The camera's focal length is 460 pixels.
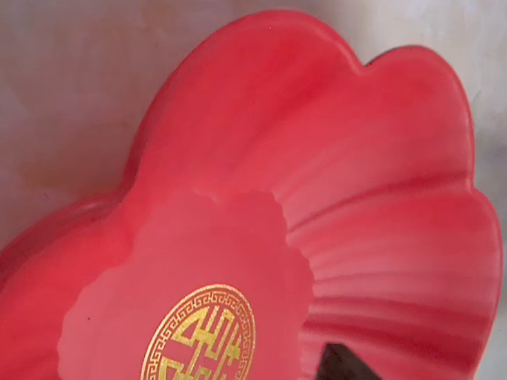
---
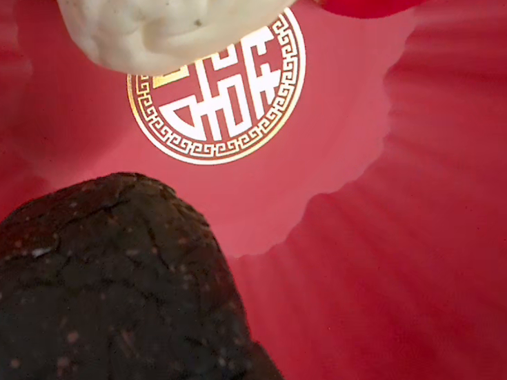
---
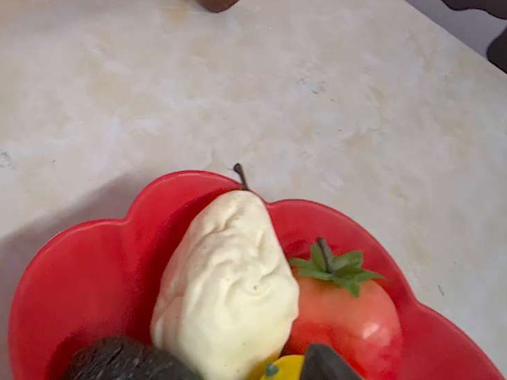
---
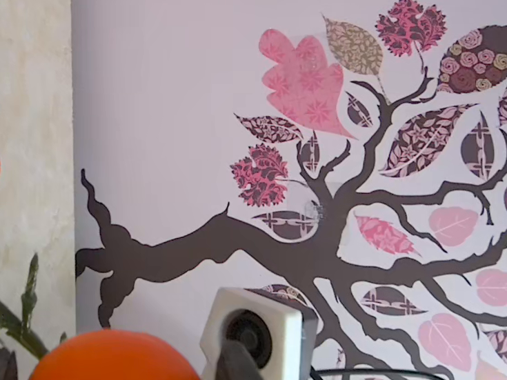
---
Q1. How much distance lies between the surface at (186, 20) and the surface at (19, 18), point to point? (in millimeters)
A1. roughly 304 mm

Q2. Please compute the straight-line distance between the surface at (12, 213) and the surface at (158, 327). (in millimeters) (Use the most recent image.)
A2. roughly 326 mm

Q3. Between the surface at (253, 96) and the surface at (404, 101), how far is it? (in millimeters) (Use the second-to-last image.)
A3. roughly 171 mm

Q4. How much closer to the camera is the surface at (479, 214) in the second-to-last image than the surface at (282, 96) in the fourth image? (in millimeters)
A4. 262 mm

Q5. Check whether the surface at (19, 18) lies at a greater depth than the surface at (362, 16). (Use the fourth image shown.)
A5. no

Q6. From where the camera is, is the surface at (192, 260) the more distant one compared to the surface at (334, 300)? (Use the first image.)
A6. no

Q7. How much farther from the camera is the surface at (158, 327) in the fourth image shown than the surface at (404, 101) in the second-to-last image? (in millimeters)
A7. 205 mm

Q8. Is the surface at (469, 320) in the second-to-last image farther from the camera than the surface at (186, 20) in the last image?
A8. no

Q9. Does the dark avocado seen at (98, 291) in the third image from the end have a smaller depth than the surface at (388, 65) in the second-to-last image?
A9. yes

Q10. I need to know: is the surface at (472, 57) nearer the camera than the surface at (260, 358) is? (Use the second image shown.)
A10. no

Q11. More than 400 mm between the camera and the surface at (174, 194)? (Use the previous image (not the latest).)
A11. no

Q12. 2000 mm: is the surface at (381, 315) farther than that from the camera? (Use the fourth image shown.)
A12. no

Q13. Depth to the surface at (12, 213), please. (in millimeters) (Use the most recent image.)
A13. roughly 461 mm

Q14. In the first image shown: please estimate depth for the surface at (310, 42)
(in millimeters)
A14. roughly 132 mm

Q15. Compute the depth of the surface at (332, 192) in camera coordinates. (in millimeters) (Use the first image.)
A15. roughly 191 mm

